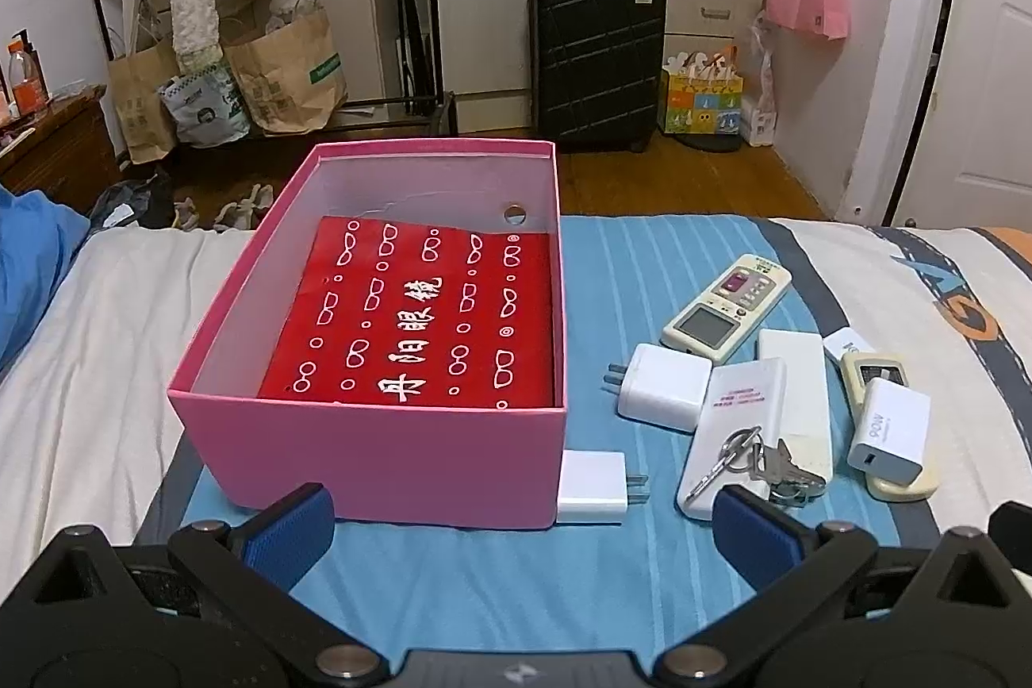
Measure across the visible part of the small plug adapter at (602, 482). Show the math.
True size ≈ 4.4 cm
Edge pixels: (601, 524), (604, 451)
Size in pixels = √((604 - 601)² + (524 - 451)²) = 73 px
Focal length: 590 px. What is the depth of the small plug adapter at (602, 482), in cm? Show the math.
Distance = focal length × true size / size in pixels = 590 × 4.4 / 73 = 35.6 cm
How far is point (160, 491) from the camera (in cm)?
36.1
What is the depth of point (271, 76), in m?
1.322
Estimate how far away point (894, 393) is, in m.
0.337
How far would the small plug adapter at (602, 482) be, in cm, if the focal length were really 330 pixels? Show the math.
Distance = focal length × true size / size in pixels = 330 × 4.4 / 73 = 19.9 cm
